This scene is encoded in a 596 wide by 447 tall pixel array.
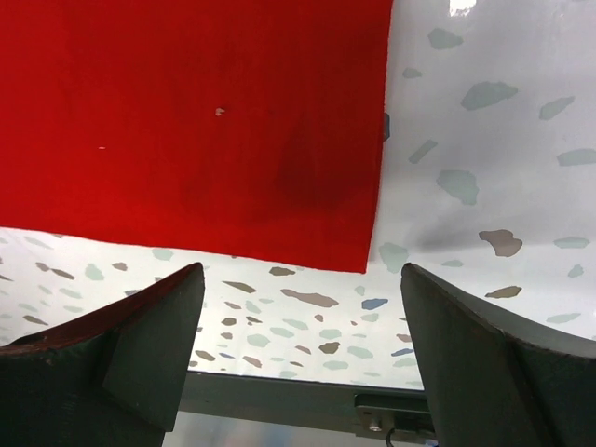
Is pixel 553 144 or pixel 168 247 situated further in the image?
pixel 168 247

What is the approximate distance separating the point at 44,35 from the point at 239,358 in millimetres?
238

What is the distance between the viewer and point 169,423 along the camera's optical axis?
0.11 meters

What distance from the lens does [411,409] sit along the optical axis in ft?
0.91

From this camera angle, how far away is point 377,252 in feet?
0.53

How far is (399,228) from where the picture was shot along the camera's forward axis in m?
0.15

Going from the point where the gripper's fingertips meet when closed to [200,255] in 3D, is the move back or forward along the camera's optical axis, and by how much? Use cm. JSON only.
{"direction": "forward", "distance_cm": 3.8}

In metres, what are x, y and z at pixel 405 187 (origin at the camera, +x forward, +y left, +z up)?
(0.132, -0.036, 0.015)

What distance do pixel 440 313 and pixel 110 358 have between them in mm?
87

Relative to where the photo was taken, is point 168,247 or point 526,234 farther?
point 168,247

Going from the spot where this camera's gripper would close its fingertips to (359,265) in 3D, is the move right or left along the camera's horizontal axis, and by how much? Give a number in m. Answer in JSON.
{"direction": "right", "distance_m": 0.027}

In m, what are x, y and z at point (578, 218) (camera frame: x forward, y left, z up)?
(0.129, -0.097, 0.004)

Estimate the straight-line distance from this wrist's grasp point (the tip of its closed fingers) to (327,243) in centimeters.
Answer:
2.0

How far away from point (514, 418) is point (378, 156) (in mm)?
82

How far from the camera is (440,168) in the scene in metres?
0.12

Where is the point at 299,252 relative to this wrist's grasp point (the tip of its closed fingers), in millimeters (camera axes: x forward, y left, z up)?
(21, 1, 7)

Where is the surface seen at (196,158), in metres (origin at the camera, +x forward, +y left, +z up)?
(0.137, 0.040, 0.026)

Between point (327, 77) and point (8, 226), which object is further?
point (8, 226)

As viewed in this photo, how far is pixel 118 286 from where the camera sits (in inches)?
9.03

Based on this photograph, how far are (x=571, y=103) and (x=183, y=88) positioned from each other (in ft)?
0.37

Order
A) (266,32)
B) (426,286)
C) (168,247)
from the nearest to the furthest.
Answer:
(266,32) < (426,286) < (168,247)

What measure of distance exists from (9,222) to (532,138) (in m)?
0.24

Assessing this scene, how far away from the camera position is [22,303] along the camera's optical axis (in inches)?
10.92

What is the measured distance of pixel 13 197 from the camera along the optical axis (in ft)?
0.57

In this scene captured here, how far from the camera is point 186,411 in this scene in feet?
1.37

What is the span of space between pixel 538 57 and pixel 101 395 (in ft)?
0.43

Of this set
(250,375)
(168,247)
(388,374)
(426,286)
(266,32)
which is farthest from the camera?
(250,375)
